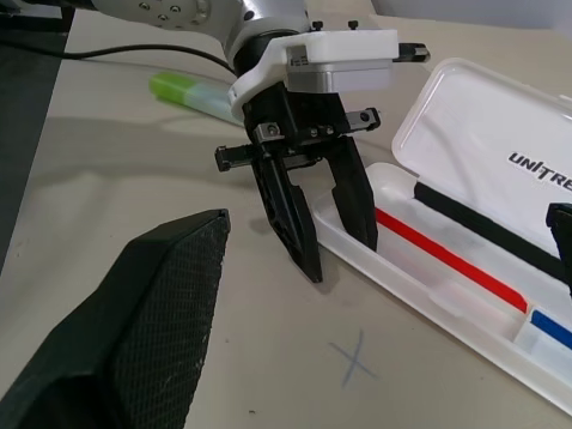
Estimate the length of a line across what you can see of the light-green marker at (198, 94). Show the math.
Physical size ≈ 2.7 cm
Opposite edges: (193, 109), (204, 78)
Size in the image = √((204 − 193)² + (109 − 78)²) = 33 px
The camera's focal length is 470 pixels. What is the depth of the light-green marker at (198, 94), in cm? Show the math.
Depth = focal length × physical size ÷ size in the image = 470 × 2.7 ÷ 33 = 38.5 cm
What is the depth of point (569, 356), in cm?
24.3
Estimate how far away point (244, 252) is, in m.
0.265
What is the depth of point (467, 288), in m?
0.273
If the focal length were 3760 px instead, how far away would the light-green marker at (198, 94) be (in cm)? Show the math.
Depth = focal length × physical size ÷ size in the image = 3760 × 2.7 ÷ 33 = 307.6 cm
